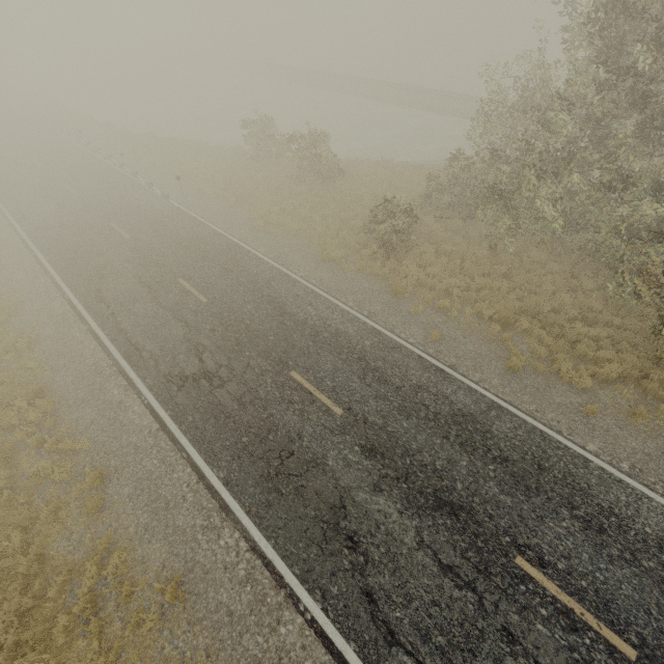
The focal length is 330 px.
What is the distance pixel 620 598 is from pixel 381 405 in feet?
20.7

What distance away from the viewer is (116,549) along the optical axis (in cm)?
777

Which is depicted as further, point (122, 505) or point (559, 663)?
point (122, 505)

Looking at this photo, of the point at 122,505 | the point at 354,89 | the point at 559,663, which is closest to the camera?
the point at 559,663

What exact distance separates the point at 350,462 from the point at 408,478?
5.00 feet

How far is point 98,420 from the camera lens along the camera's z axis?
33.1ft

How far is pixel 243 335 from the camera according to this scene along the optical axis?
1202 cm

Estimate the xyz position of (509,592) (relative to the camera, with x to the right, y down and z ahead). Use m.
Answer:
(3.66, 5.37, 6.84)

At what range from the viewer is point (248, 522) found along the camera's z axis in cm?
795

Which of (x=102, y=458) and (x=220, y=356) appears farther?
(x=220, y=356)

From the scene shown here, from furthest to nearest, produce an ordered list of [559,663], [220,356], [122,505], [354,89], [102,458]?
[354,89] → [220,356] → [102,458] → [122,505] → [559,663]

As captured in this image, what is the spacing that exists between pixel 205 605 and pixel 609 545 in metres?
8.92

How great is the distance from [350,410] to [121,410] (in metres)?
7.09

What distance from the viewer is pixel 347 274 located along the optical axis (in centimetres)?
1490

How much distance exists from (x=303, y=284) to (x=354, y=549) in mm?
9783

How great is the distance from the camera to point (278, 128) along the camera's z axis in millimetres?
31938

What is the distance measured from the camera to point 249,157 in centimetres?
2447

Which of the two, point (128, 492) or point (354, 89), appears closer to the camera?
point (128, 492)

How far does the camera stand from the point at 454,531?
7613mm

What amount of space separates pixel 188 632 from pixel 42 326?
12278 millimetres

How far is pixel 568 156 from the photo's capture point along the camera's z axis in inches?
456
